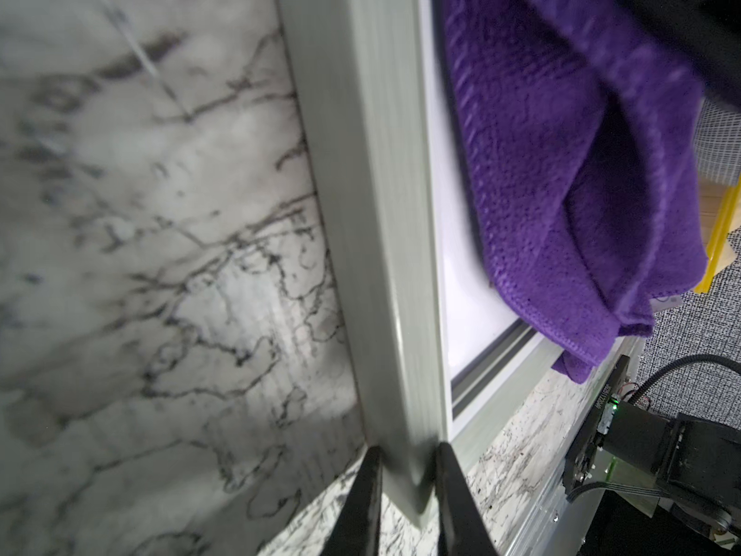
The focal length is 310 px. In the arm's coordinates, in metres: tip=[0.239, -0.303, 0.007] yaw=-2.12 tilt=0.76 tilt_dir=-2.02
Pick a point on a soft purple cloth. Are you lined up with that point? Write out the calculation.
Soft purple cloth: at (577, 99)
Where the gripper would land if it went straight down: (376, 435)
Error right in the image: about 0.038 m
Error up in the image: about 0.091 m
Image right, in the arm's axes = (cos(yaw), sin(yaw)) = (cos(-2.12), sin(-2.12)) = (-0.522, -0.853)
Image up, in the arm's axes = (-sin(yaw), cos(yaw)) = (0.853, -0.522)
Move = error right * image right + error up * image up = 0.038 * (-0.522, -0.853) + 0.091 * (0.853, -0.522) = (0.058, -0.080) m
Target = tip + move = (0.239, -0.303) + (0.058, -0.080) = (0.297, -0.383) m
Length of the move = sqrt(0.058^2 + (-0.080)^2) = 0.099 m
Lined up (within 0.02 m)? 0.099 >= 0.02, so no
